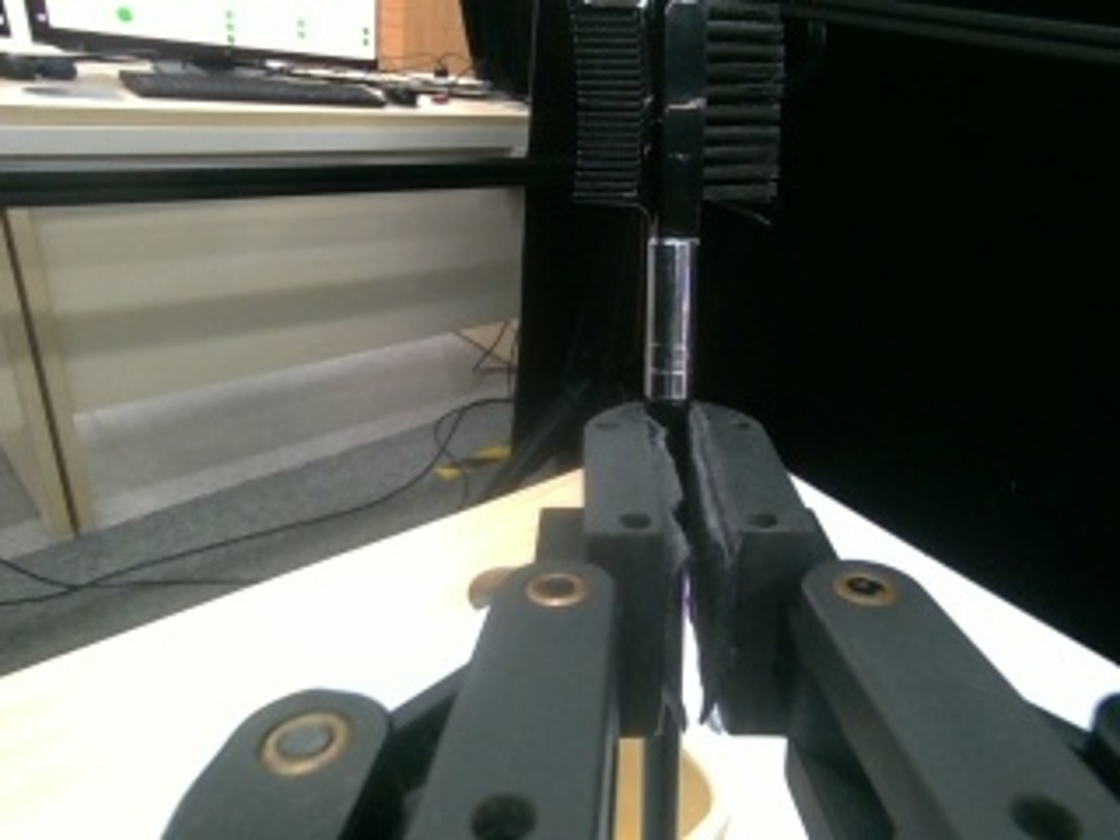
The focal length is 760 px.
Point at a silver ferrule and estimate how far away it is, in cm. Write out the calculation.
Position in the image: (670, 253)
Edges: (668, 401), (673, 240)
Span in pixels = sqrt((673 - 668)^2 + (401 - 240)^2) = 161 px
True span ≈ 2.3 cm
Depth = focal length * true span / span in pixels = 760 * 2.3 / 161 = 10.9 cm
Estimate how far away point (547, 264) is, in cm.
137.2
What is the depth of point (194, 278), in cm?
131.6
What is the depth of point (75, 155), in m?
0.986
